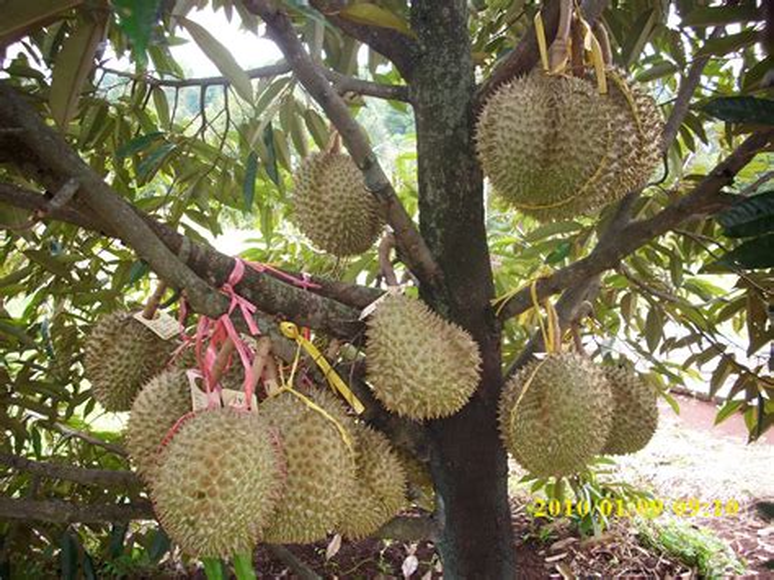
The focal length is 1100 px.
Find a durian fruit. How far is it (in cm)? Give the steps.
Position in the image: (311, 464)
Opposite edges: (309, 541), (314, 391)
Span in the image = √((314 − 309)² + (541 − 391)²) = 150 px
True span ≈ 20.7 cm
Depth = focal length × true span ÷ span in the image = 1100 × 20.7 ÷ 150 = 151.8 cm
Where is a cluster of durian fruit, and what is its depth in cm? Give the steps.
Position in the image: (242, 455)
Opposite edges: (85, 370), (392, 517)
Span in the image = √((392 − 85)² + (517 − 370)²) = 340 px
True span ≈ 46.8 cm
Depth = focal length × true span ÷ span in the image = 1100 × 46.8 ÷ 340 = 151.4 cm
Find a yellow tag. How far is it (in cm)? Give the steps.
Position in the image: (324, 366)
Opposite edges: (284, 322), (363, 410)
Span in the image = √((363 − 284)² + (410 − 322)²) = 118 px
True span ≈ 17.6 cm
Depth = focal length × true span ÷ span in the image = 1100 × 17.6 ÷ 118 = 164.1 cm
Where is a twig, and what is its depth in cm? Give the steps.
Position in the image: (268, 74)
Opposite edges: (102, 67), (405, 87)
Span in the image = √((405 − 102)² + (87 − 67)²) = 304 px
True span ≈ 51.5 cm
Depth = focal length × true span ÷ span in the image = 1100 × 51.5 ÷ 304 = 186.3 cm
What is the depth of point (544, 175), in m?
1.645
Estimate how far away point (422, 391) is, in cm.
162.8
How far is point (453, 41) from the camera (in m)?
1.847
